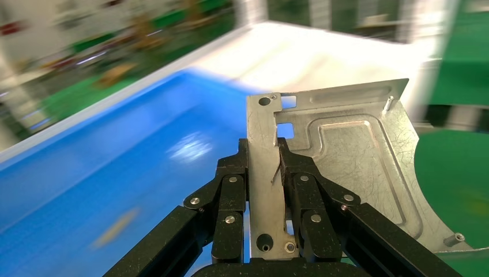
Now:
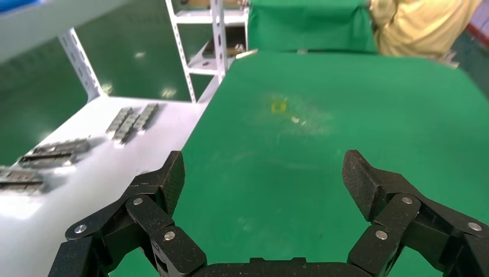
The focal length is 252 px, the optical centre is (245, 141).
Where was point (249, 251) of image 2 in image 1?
out of view
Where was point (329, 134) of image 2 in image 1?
out of view
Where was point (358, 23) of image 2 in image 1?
out of view
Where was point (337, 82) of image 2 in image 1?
out of view
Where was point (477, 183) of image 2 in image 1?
out of view
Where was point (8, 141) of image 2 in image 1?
hidden
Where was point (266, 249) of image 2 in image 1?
out of view
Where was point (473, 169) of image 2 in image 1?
out of view
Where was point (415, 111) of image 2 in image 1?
out of view
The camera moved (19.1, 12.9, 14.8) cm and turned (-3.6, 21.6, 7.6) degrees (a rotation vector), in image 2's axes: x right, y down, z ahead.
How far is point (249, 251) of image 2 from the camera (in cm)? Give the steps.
Match in image 1: out of view, so can't triangulate
Depth by eye: about 32.3 cm
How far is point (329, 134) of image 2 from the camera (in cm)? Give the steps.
Match in image 1: out of view, so can't triangulate
Depth by eye: about 48.5 cm
